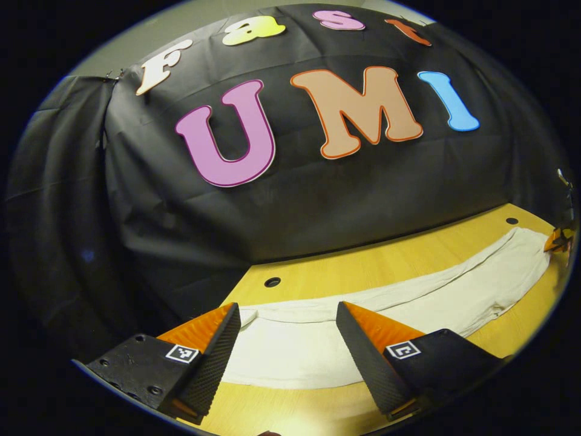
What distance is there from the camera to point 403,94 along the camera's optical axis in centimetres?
36.2

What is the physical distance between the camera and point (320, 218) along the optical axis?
21.69 inches

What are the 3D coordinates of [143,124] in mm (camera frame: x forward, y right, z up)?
(457, -520, 382)

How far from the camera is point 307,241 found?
59.3 centimetres

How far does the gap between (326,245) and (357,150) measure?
13.14 inches

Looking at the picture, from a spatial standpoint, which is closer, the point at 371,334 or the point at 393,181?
the point at 371,334

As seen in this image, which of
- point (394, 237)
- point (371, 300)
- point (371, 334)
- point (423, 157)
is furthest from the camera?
point (394, 237)

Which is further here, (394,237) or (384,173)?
(394,237)

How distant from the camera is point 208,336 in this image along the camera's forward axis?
0.275 ft

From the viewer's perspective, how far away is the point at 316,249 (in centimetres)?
60.5

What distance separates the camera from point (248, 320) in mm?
390

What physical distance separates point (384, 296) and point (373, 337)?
31.9cm

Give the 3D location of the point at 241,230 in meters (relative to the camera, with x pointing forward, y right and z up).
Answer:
(0.598, -0.157, -0.044)

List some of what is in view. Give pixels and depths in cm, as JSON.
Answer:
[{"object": "black cloth wall", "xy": [295, 206], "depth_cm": 54.1}, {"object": "trousers", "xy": [434, 309], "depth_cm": 24.5}, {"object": "cuffs", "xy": [264, 321], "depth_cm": 38.5}]

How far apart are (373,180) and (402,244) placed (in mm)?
240

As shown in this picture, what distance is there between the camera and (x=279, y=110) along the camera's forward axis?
1.404 ft

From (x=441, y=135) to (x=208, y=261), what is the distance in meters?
0.905

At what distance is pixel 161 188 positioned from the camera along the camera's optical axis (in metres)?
0.540
